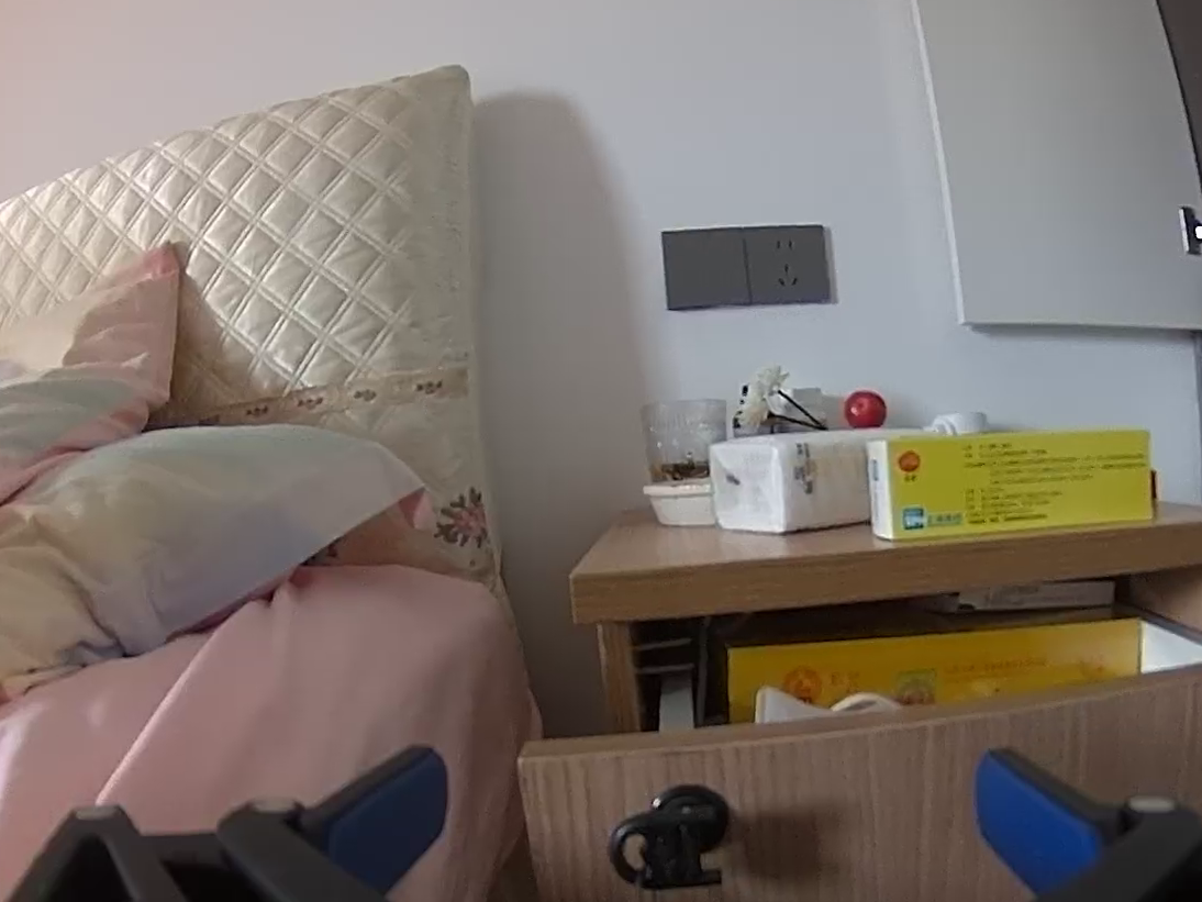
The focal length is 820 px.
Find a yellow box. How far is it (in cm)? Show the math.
Pixel: (936, 486)
Opposite edges: (1006, 433), (1014, 528)
Apparent size = √((1014 − 1006)² + (528 − 433)²) = 95 px
Actual size ≈ 5.2 cm
Distance = focal length × actual size / apparent size = 820 × 5.2 / 95 = 44.9 cm
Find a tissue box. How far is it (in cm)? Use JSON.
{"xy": [771, 481], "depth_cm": 48.9}
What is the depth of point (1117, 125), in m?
0.797
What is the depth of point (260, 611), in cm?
39.9
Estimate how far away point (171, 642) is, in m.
0.356
